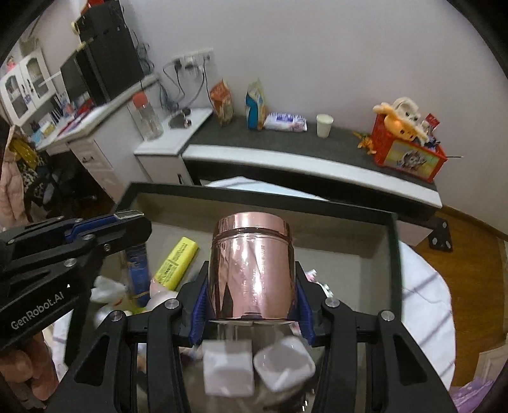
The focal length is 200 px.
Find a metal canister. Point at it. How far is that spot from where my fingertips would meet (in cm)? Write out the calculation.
Where the fingertips would meet: at (252, 271), depth: about 12.9 cm
Metal canister: at (252, 270), depth: about 8.1 cm
Forward = object depth - fingertip depth = 8.1 - 12.9 = -4.8 cm
Right of the fingertips: about 0.0 cm
Down from the fingertips: about -1.4 cm
Total distance = sqrt(forward^2 + right^2 + down^2) = sqrt((-4.8)^2 + 0.0^2 + (-1.4)^2) = 5.0 cm
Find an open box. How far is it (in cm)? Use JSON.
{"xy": [392, 254], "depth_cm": 13.2}
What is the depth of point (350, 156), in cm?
70.6
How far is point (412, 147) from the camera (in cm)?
53.0
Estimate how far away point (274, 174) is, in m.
0.738
